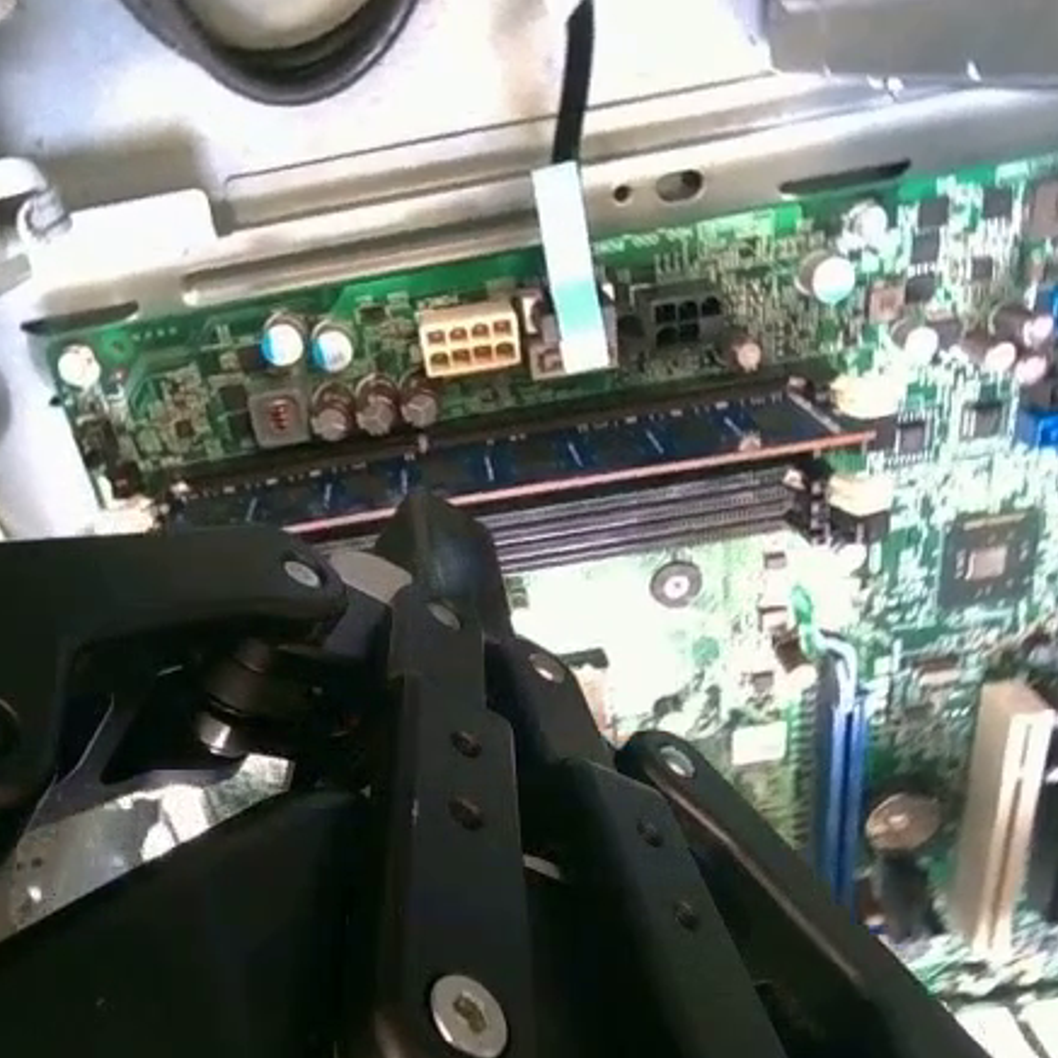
**What would you say the width of the small square chip at pixel (993, 550) is? (in m) Tell me briefly.**
Best guess: 0.021 metres.

**Distance of the small square chip at pixel (993, 550) from the lens? (in m) Tell me briefly.**
Somewhere near 0.218 metres.

**What distance separates the motherboard at pixel (843, 538) from the small square chip at pixel (993, 550)? (in m) Answer in a sentence.**
I get 0.049 metres.

